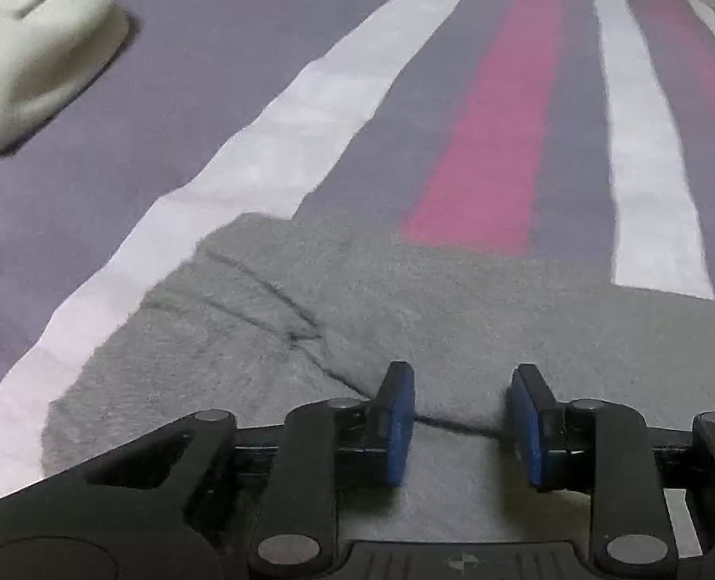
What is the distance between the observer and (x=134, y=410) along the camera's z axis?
0.14m

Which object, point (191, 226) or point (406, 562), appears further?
point (191, 226)

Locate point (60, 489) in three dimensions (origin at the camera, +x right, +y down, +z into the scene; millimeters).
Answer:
(-42, 28, 74)

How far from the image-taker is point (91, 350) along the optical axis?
19.9cm

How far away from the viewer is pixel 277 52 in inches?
15.90

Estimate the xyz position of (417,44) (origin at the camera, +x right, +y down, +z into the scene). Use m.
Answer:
(0.044, -0.197, 0.453)

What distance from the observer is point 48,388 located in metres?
0.18

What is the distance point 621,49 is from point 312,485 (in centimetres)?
62.5

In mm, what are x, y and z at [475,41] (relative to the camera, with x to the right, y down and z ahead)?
(98, -215, 482)

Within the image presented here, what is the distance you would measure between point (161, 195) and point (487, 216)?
0.16 meters

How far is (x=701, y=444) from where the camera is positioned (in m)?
0.08

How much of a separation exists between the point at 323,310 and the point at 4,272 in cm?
14.5

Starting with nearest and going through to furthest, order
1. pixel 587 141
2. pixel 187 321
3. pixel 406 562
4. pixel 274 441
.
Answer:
1. pixel 406 562
2. pixel 274 441
3. pixel 187 321
4. pixel 587 141

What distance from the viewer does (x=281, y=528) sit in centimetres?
7.2

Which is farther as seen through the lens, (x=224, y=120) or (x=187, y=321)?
(x=224, y=120)

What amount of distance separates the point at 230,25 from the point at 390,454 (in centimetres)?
41.2

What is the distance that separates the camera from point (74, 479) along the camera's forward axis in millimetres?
77

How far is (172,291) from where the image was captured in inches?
6.83

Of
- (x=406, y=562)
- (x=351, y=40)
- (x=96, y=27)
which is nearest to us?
(x=406, y=562)

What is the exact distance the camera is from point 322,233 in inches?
7.74

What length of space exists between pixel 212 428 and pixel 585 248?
9.39 inches

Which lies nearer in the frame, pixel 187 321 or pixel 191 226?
pixel 187 321

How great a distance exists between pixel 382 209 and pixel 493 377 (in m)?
0.14
